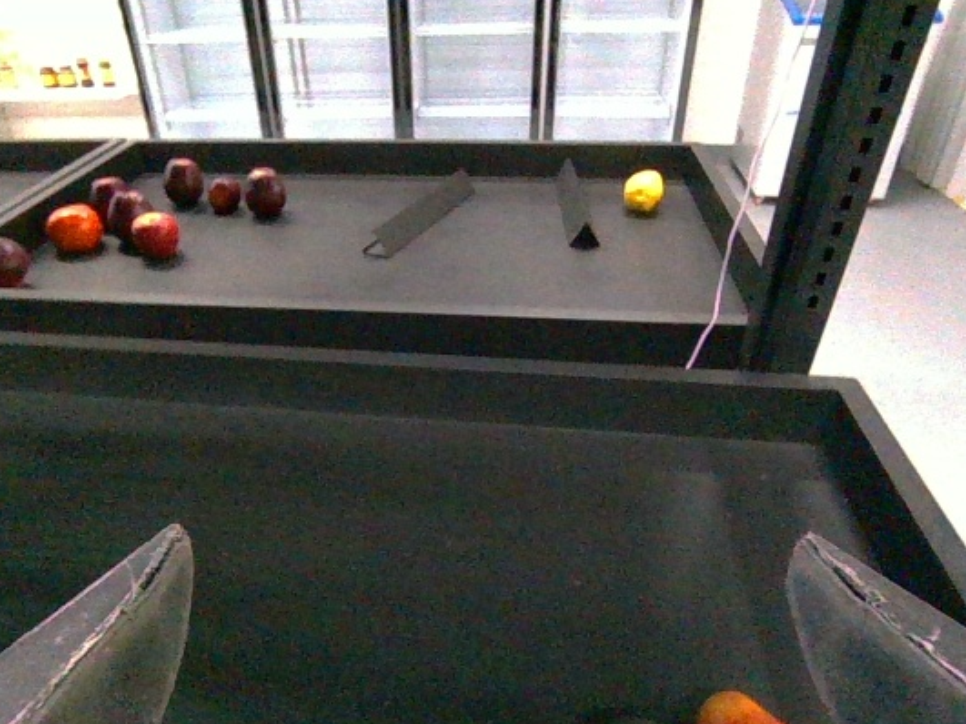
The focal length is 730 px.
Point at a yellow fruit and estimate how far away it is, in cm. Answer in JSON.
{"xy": [644, 190], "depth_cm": 128.0}
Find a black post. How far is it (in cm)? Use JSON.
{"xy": [848, 151], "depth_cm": 62.4}
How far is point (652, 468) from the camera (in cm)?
73.4
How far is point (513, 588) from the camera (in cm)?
60.8
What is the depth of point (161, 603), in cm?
8.7
